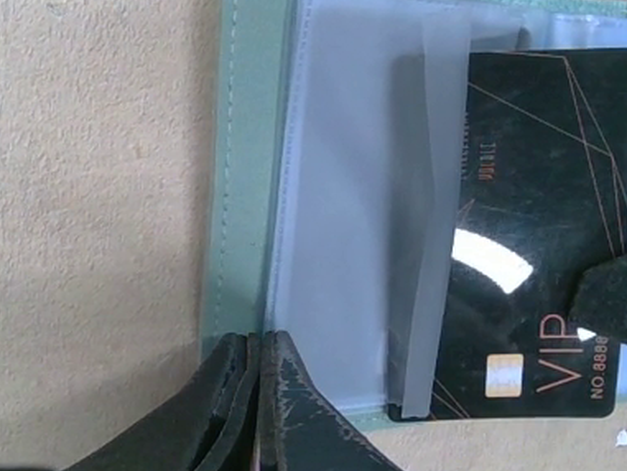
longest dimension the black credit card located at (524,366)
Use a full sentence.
The object referred to as the black credit card located at (524,366) is roughly 83 millimetres long.
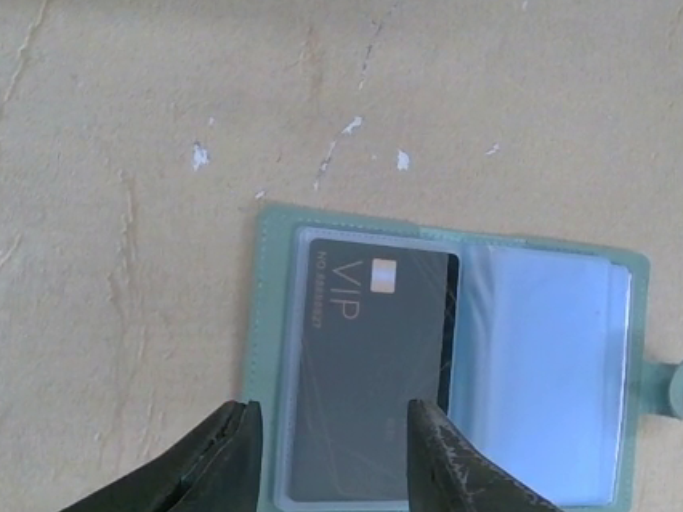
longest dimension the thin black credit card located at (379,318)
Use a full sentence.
The object referred to as the thin black credit card located at (379,318) is roughly 85 millimetres long.
